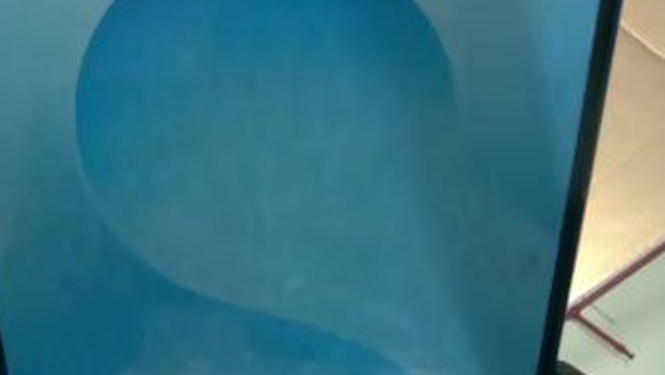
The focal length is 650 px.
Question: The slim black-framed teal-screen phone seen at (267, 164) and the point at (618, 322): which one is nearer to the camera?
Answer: The slim black-framed teal-screen phone seen at (267, 164).

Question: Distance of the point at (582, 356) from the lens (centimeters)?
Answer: 375.1 cm.

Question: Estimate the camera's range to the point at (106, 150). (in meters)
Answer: 0.074 m.

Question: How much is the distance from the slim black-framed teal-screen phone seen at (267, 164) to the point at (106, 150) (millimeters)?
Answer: 19 mm.

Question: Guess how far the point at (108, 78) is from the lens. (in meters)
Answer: 0.071 m.

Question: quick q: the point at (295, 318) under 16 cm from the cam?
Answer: Yes.

